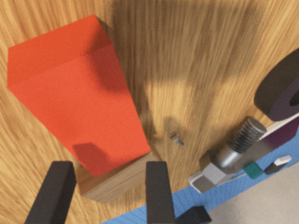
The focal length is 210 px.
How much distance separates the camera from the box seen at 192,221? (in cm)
Around 36.8 cm
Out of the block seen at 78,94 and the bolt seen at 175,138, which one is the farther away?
The bolt
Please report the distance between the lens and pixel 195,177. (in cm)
Around 25.8 cm
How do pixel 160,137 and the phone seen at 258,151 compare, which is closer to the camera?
Pixel 160,137
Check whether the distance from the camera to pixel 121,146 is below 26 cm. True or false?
True
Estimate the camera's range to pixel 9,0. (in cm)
Around 7.2 cm
